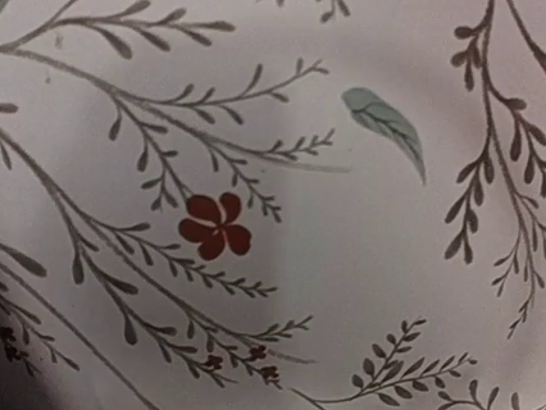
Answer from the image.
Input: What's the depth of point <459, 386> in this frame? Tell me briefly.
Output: Looks like 10.7 centimetres.
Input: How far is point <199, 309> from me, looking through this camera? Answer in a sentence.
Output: The camera is 8.9 centimetres from point <199, 309>.
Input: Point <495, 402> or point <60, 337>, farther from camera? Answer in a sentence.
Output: Point <495, 402> is deeper.
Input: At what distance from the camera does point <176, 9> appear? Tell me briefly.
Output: Looks like 7.2 centimetres.
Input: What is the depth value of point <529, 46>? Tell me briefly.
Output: About 8.2 centimetres.
